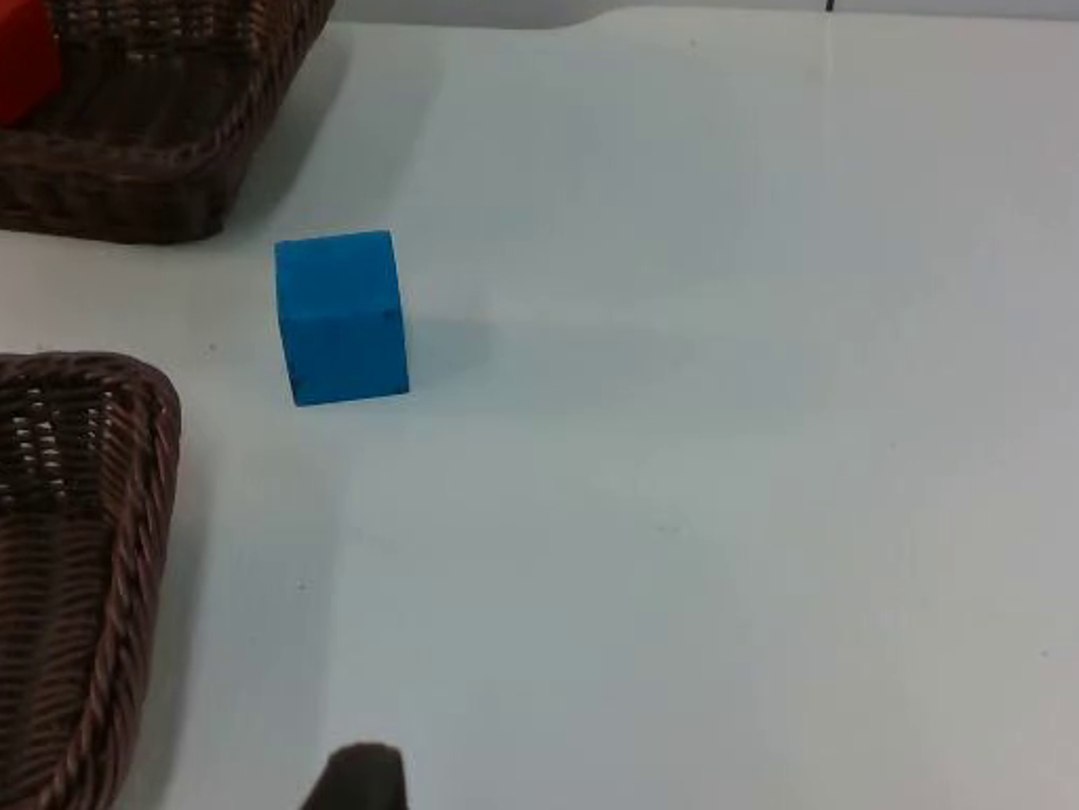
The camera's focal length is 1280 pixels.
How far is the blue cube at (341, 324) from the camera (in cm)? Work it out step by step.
Physical size ~ 6.7 cm
Edge pixels: (331, 236), (350, 399)
Apparent size = sqrt((350 - 331)**2 + (399 - 236)**2) = 164 px
Distance from the camera = focal length * physical size / apparent size = 1280 * 6.7 / 164 = 52.3 cm
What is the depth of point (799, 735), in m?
0.428
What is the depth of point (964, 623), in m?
0.455
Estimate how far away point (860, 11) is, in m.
0.712
